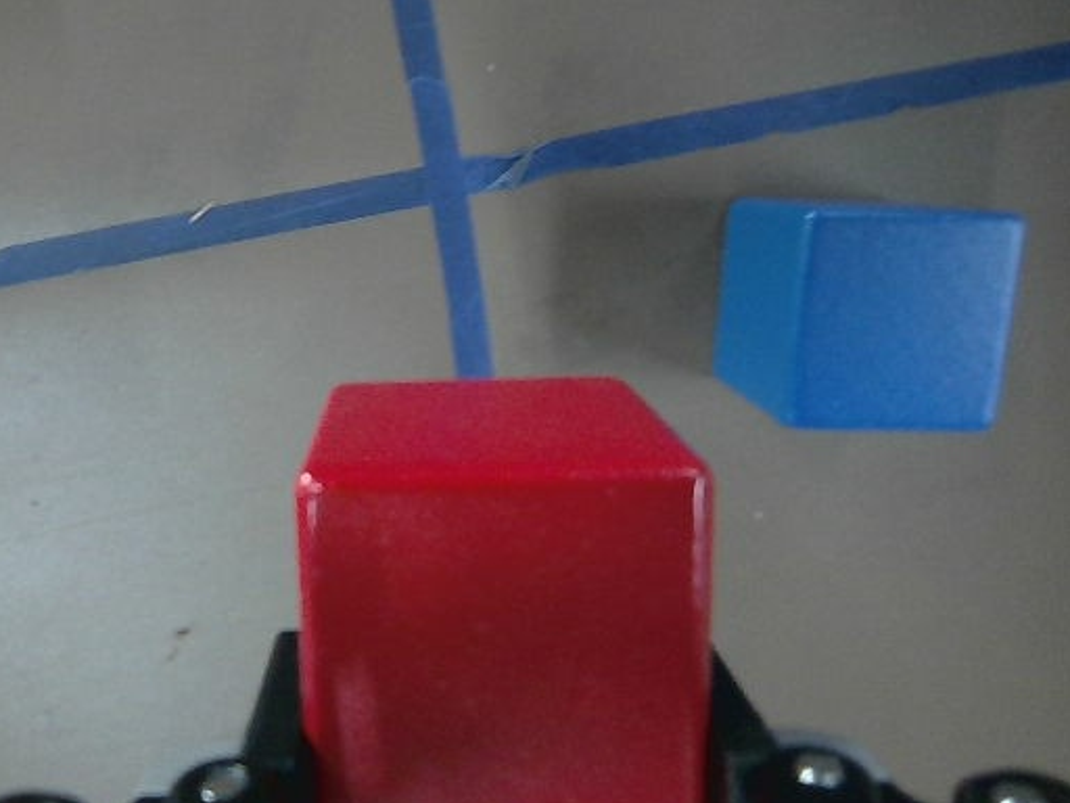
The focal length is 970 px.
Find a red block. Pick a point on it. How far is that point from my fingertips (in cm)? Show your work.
Where the fingertips would meet: pixel (487, 680), depth ≈ 16.0 cm
Red block: pixel (506, 530), depth ≈ 11.3 cm
Forward = object depth - fingertip depth = 11.3 - 16.0 = -4.7 cm
Right of the fingertips ≈ -0.1 cm
Down from the fingertips ≈ -3.4 cm
Straight-line distance = √(forward² + right² + down²) = √((-4.7)² + (-0.1)² + (-3.4)²) = 5.8 cm
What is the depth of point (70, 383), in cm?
25.8
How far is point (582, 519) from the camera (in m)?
0.113
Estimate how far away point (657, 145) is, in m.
0.253
